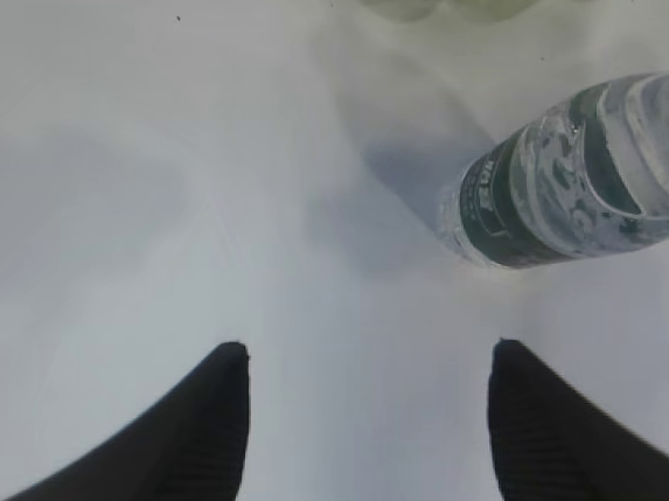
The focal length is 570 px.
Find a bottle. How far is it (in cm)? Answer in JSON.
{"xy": [625, 162], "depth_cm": 17.0}
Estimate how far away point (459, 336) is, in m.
0.29
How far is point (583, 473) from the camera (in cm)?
7.5
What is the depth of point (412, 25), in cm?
31.1
